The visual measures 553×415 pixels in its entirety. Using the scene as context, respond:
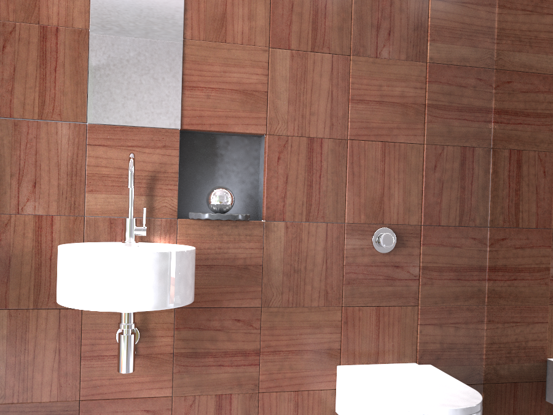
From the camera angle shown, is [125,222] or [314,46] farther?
[314,46]

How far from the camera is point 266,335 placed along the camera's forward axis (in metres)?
2.01

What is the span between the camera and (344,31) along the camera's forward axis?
6.82 feet

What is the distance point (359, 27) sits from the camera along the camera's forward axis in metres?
2.09

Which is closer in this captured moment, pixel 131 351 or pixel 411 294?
pixel 131 351

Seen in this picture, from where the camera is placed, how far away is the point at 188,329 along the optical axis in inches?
76.2

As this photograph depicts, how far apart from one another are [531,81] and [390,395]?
123cm

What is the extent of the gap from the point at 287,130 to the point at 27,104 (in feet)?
2.96

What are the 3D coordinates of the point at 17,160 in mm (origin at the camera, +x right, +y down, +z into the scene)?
(-864, -156, 1799)

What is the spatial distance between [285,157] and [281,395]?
0.89m

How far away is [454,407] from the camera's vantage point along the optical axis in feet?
5.22

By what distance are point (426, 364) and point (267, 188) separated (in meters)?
0.88

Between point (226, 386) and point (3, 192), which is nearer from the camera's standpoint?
point (3, 192)

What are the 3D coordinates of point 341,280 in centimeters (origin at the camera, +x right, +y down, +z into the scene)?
(25, 28, 208)

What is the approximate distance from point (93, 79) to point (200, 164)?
48cm

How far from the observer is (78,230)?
6.06ft

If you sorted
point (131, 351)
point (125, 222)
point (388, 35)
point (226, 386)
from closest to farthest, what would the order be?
point (131, 351) → point (125, 222) → point (226, 386) → point (388, 35)

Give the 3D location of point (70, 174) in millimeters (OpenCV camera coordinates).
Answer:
(-702, -111, 1840)

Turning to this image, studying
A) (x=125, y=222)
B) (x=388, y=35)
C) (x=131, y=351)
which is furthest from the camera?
(x=388, y=35)

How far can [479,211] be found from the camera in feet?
7.25

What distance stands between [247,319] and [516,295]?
1005 millimetres

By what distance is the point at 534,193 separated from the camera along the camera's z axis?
77.9 inches

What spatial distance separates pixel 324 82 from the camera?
81.1 inches
